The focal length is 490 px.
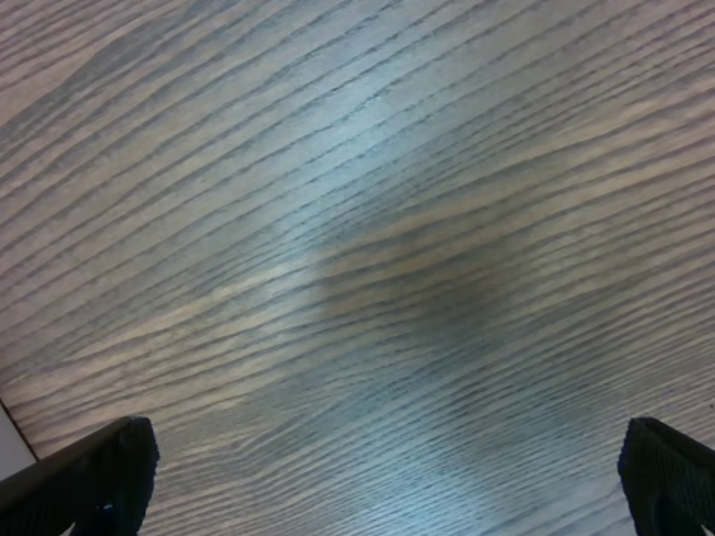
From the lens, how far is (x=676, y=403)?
0.23m

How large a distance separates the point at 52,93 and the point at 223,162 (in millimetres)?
83

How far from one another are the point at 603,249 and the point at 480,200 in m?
0.06

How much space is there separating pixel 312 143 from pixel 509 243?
9.9 centimetres

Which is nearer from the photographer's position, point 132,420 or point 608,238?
point 132,420

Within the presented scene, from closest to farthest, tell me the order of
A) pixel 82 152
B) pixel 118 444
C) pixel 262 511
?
pixel 118 444 < pixel 82 152 < pixel 262 511

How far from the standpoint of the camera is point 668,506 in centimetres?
7.8

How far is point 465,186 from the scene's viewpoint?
21.8 cm

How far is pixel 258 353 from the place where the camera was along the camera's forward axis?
23.9cm

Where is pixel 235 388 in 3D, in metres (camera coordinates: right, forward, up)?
(-0.059, 0.243, -0.059)

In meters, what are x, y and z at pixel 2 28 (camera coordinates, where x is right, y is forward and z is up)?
(-0.157, 0.222, 0.106)

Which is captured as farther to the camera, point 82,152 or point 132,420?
point 82,152

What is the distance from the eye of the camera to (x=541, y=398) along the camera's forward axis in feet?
0.76

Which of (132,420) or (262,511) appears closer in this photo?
(132,420)

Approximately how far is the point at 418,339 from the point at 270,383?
7.5cm

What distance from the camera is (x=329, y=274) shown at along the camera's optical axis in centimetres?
22.9

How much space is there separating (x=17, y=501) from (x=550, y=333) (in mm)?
209

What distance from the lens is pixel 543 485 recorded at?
0.24 meters

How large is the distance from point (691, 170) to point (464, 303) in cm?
11.6

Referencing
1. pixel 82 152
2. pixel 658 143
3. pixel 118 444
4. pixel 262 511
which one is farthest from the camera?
pixel 262 511

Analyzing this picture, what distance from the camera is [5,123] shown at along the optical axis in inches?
9.04

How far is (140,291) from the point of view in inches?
9.38

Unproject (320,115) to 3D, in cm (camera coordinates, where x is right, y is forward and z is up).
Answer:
(-1.6, 21.8, 6.7)
